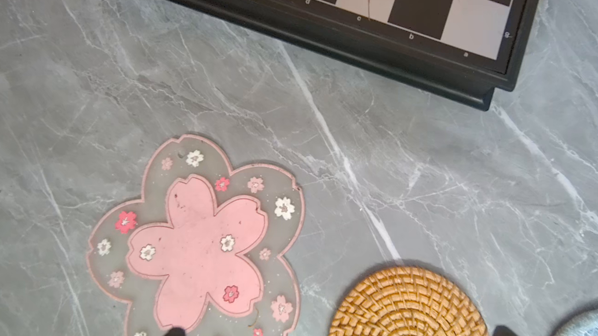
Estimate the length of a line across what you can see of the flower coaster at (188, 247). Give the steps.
Actual size: about 13.7 cm
Edge pixels: (90, 247), (283, 257)
Size in the image = sqrt((283 - 90)^2 + (257 - 247)^2) = 193 px
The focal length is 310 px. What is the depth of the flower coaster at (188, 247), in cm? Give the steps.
Distance = focal length * actual size / size in the image = 310 * 13.7 / 193 = 22.0 cm
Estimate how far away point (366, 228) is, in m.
0.218
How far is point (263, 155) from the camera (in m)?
0.228
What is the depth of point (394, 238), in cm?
21.6
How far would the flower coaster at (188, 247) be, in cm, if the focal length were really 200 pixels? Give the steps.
Distance = focal length * actual size / size in the image = 200 * 13.7 / 193 = 14.2 cm
